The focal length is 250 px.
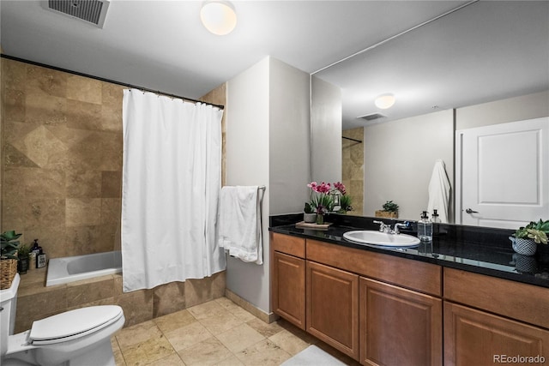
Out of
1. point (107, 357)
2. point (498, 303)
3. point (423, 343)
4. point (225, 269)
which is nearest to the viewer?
point (498, 303)

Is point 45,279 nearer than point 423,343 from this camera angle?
No

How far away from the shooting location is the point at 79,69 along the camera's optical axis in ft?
7.98

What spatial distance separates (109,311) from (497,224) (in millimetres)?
2394

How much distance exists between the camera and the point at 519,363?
1.02m

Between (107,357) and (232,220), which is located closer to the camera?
(107,357)

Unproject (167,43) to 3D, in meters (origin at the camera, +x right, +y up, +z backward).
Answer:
(-0.85, 1.11, -2.01)

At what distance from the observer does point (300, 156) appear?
242 centimetres

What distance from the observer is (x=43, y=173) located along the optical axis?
2369mm

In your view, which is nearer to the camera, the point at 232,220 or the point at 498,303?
the point at 498,303

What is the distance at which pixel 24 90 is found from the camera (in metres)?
2.30

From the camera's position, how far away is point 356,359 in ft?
5.09

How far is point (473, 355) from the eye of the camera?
1.12 metres

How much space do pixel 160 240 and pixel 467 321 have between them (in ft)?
7.04

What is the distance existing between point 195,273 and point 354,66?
233 cm

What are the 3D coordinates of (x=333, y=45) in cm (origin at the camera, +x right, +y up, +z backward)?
(46, 109, -201)

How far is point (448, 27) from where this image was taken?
5.40ft

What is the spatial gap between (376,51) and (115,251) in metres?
2.96

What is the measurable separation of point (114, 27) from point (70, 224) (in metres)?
1.88

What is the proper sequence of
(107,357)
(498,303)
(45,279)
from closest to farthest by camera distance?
1. (498,303)
2. (107,357)
3. (45,279)

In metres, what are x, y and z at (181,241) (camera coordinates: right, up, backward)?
(-0.85, -0.53, -2.30)

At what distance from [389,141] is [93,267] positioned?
307 cm

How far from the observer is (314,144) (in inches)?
97.3
